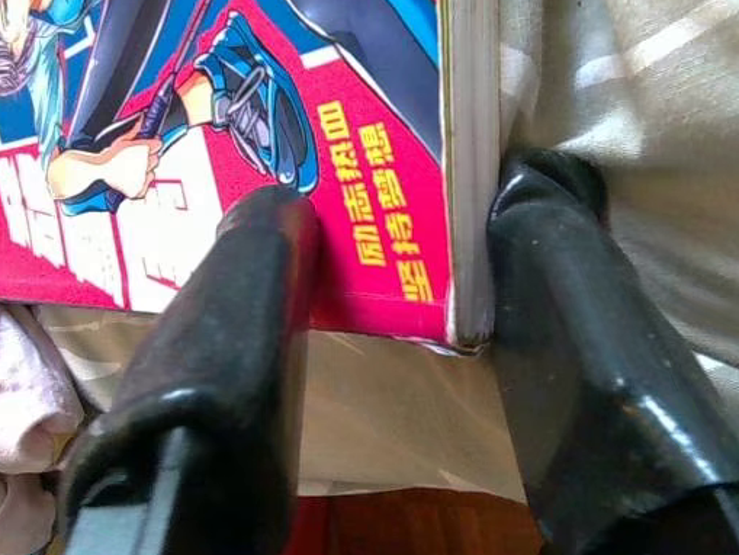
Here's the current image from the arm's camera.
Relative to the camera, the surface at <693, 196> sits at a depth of 8.1 centimeters.
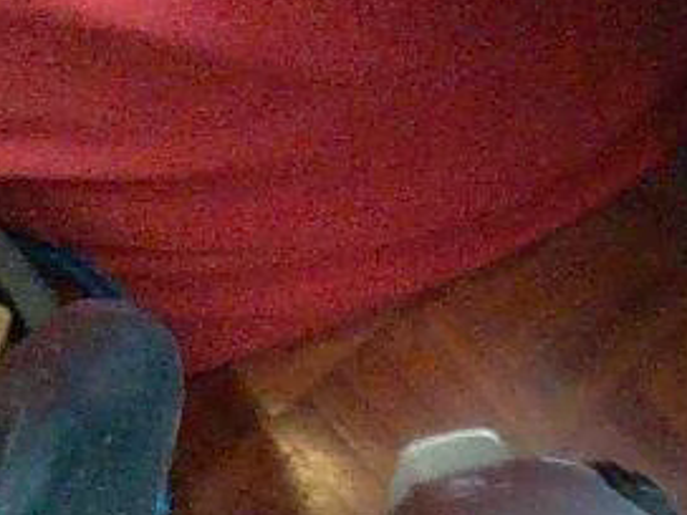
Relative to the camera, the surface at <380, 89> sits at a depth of 37.7 centimeters.
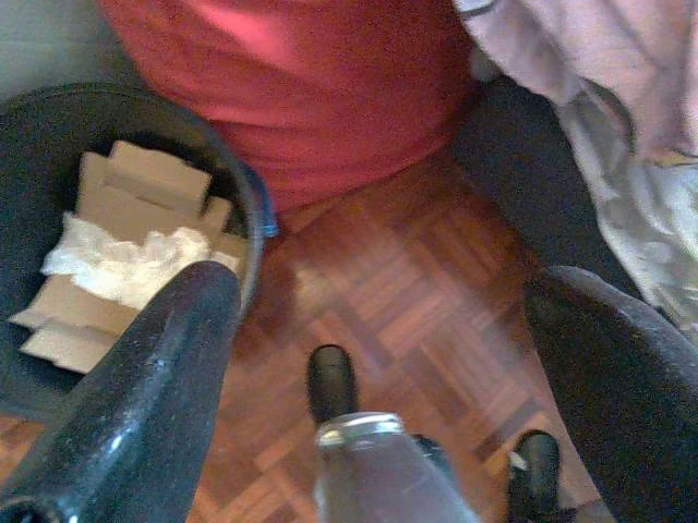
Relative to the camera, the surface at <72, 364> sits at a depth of 43.7 centimeters.
